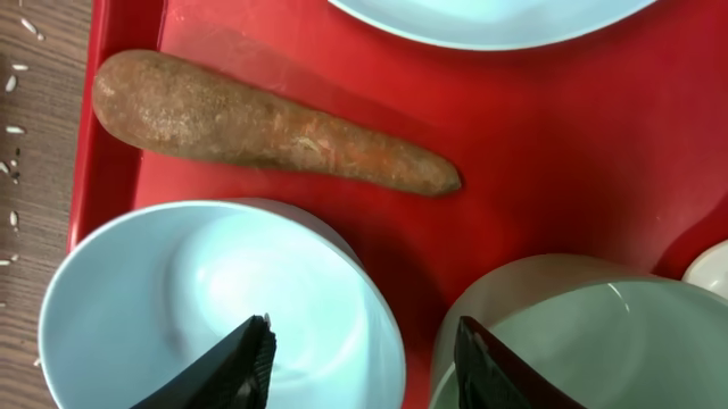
How far away from the viewer does the red serving tray located at (577, 125) sit? -> ~145 mm.
Gripper-to-red serving tray located at (577, 125) alignment offset, please. -> Right: 85 mm and up: 37 mm.
